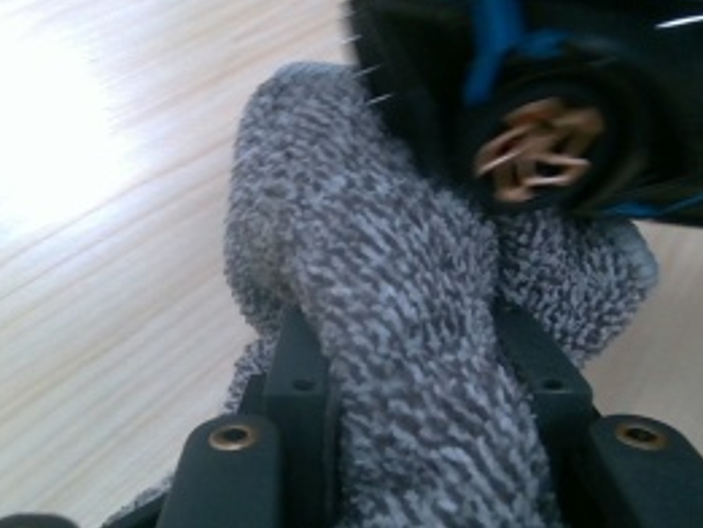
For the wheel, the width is 2.3 cm.
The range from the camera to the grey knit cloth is 8.0 cm.
